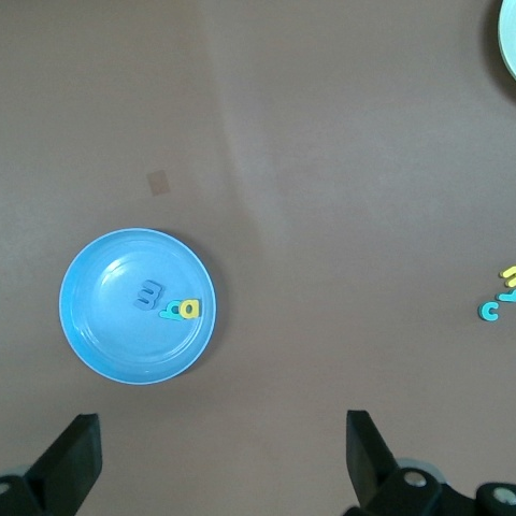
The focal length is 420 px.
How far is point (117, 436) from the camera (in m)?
0.558
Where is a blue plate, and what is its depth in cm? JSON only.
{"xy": [132, 274], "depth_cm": 53.8}
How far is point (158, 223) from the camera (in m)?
0.538
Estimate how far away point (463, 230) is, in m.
0.536
